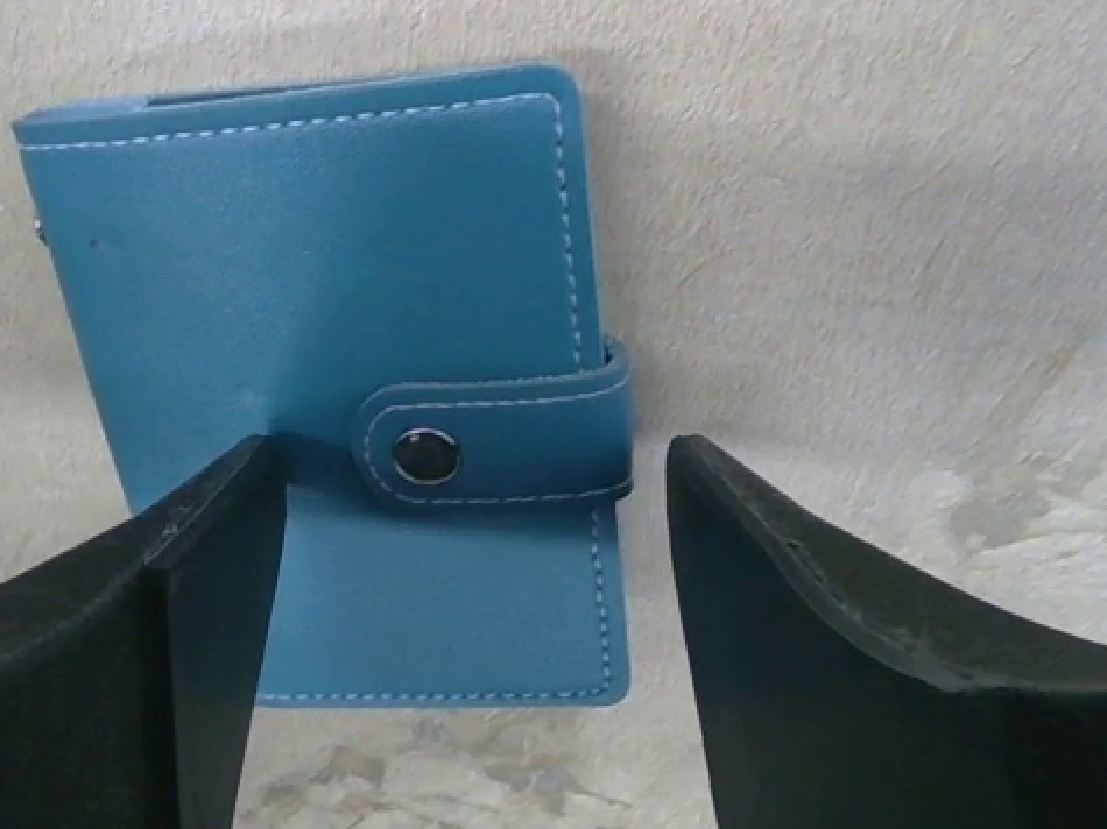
Operator: Compared with 4 cm, is the card holder at (325, 254) narrower?
Robot: No.
Operator: Picture-wise, is the card holder at (325, 254) up or down from the small metal snap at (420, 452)?
Robot: up
